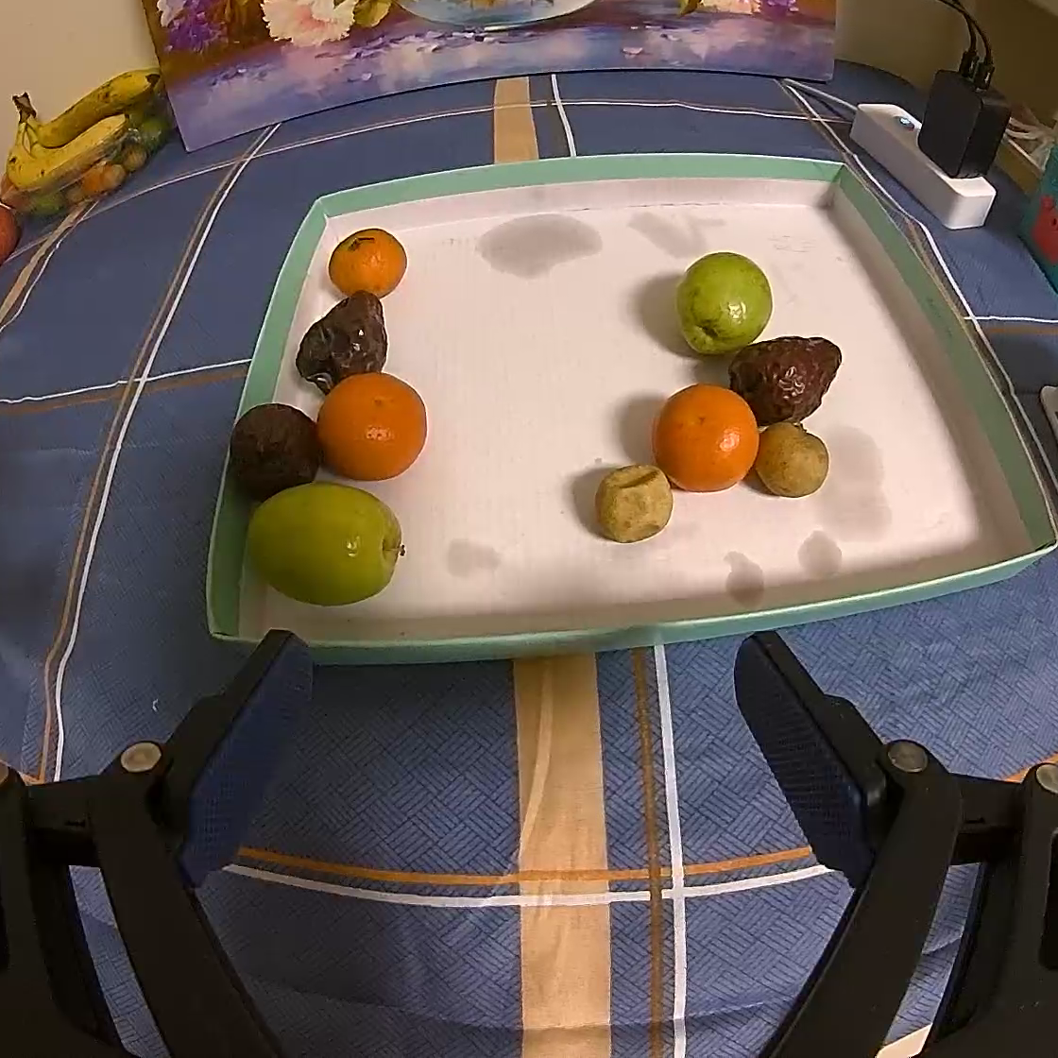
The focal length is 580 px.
Q1. If the small yellow-green fruit at 634,501 were pushed toward the left edge of the photo, would it get horizontally farther from the green fruit at 324,544?
A. no B. yes
A1. A. no

Q2. To slide the green fruit at 324,544 horizontally in the image until it touches the small yellow-green fruit at 634,501, which way does the green fruit at 324,544 move, left or right?
A. left B. right
A2. B. right

